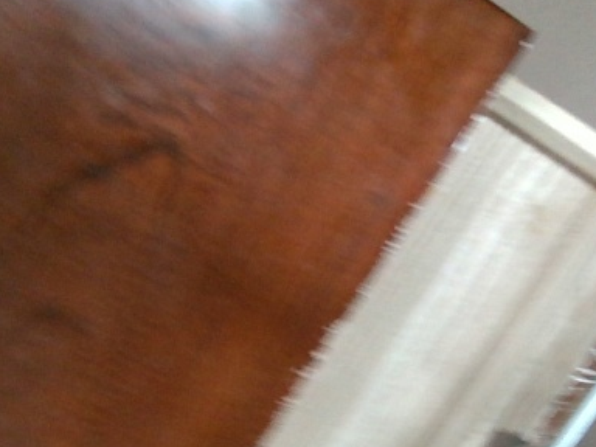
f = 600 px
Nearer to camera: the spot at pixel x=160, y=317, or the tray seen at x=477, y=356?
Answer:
the spot at pixel x=160, y=317
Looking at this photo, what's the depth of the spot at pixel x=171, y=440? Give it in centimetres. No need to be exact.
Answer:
27 cm
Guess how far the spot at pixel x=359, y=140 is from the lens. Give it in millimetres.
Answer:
247 mm
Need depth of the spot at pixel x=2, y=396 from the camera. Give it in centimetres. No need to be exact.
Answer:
28 cm
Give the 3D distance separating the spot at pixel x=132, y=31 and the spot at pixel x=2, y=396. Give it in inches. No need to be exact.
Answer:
7 in
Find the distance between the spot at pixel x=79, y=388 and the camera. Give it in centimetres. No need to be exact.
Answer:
28 cm
